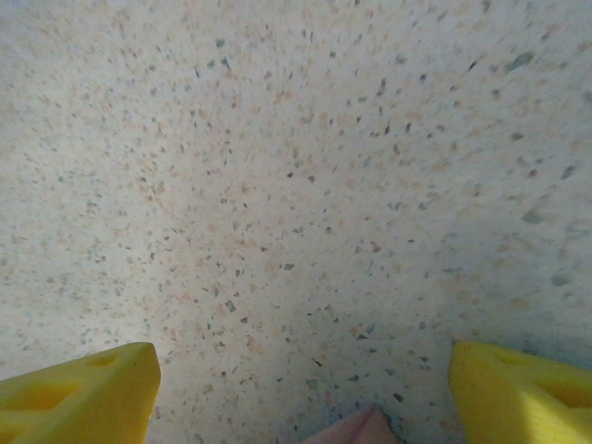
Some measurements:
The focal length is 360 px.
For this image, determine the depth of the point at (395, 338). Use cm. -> 11 centimeters
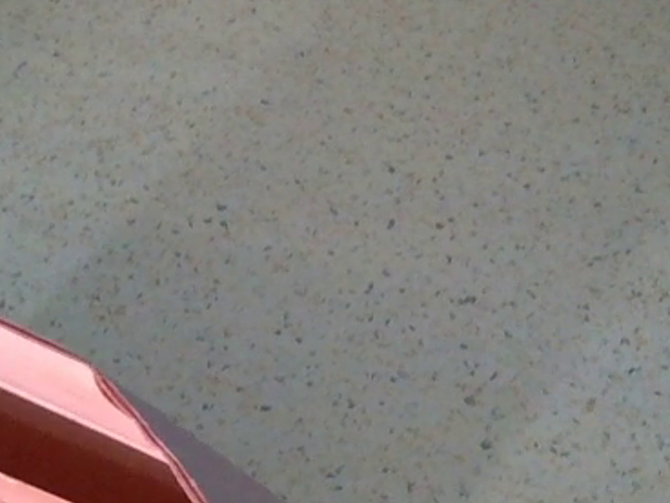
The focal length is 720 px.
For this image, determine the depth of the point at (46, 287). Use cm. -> 27 centimeters
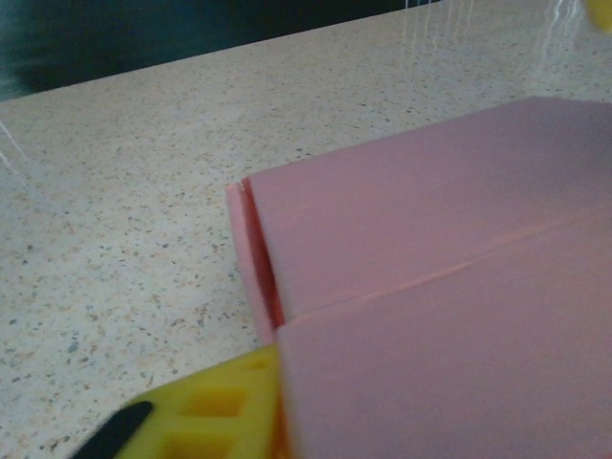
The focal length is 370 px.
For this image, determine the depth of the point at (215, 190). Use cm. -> 23 centimeters
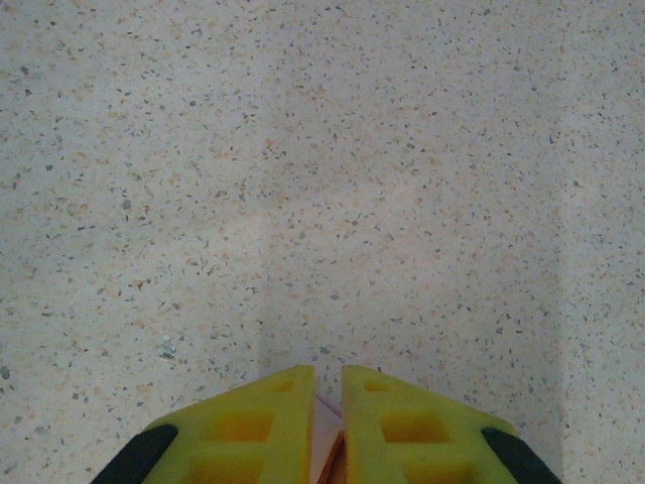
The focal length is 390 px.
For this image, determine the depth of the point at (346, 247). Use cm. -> 20 centimeters
